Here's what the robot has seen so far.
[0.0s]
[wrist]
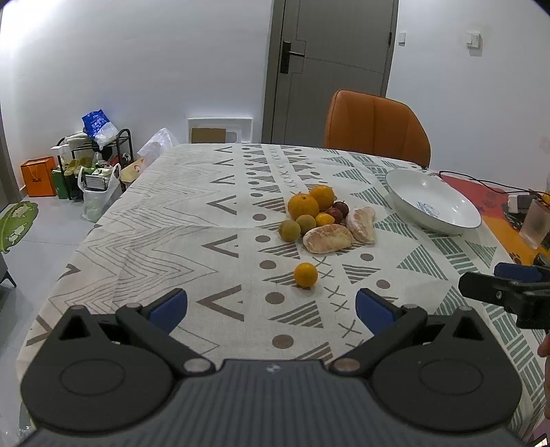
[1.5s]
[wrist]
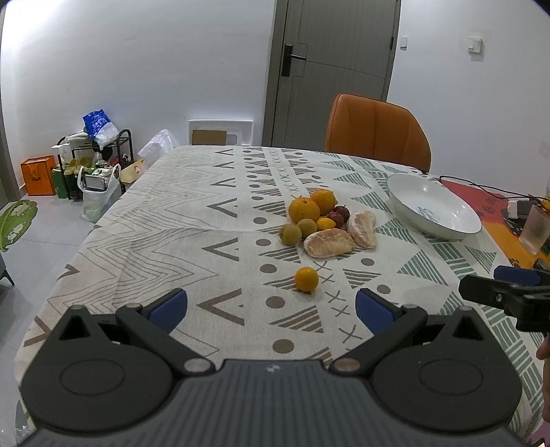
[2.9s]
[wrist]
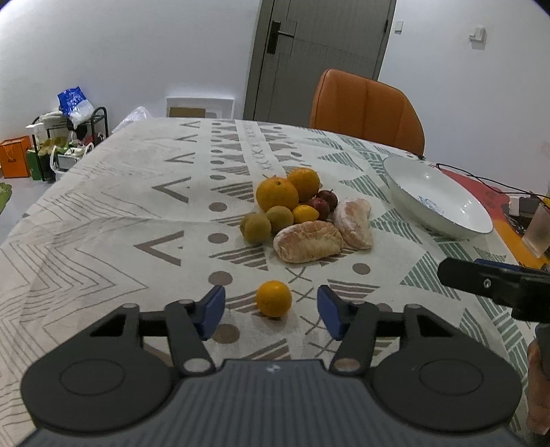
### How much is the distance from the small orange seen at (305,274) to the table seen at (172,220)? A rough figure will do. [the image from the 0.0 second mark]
19cm.

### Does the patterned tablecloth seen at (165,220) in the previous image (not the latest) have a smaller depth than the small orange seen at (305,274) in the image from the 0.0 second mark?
No.

